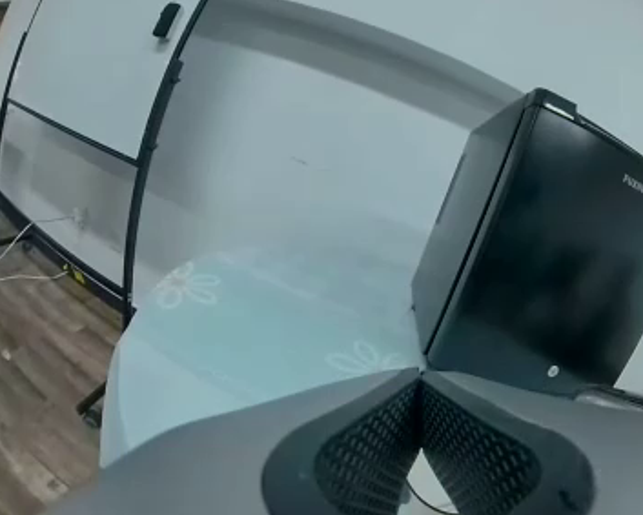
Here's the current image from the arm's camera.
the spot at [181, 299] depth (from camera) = 46 cm
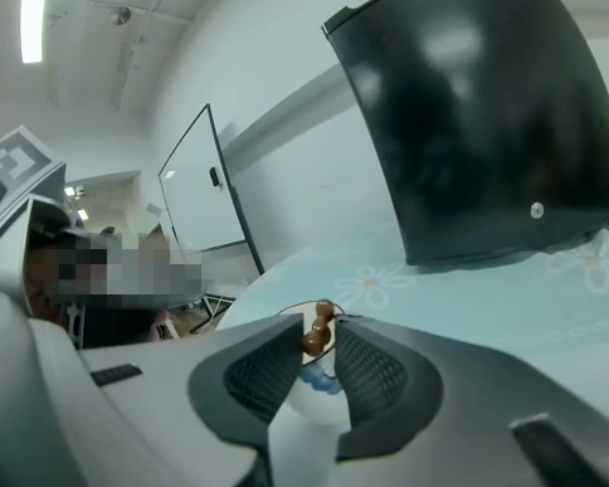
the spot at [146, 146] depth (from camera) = 218 cm
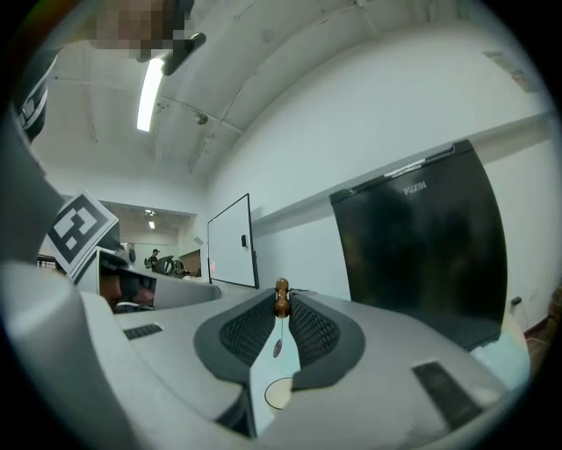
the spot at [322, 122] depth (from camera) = 91 cm
